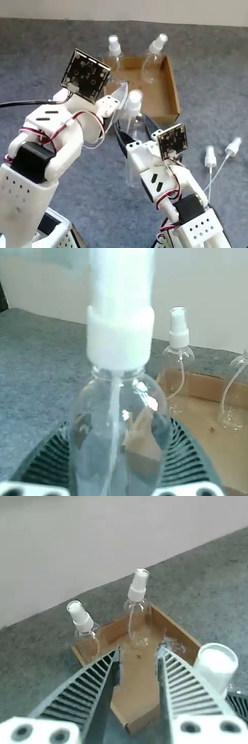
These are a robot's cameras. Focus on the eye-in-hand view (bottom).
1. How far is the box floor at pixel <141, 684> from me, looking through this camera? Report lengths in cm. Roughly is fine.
I'd estimate 35 cm.
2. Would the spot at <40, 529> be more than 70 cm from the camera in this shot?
No.
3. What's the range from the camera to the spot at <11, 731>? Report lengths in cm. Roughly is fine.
Looks like 7 cm.
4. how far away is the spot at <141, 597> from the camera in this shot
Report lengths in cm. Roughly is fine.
Looks like 32 cm.
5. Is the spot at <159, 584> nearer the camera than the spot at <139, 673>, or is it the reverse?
The nearer one is the spot at <139, 673>.
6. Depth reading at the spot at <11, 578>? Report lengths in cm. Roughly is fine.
Approximately 43 cm.
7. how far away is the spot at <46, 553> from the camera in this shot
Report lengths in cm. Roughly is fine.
43 cm.
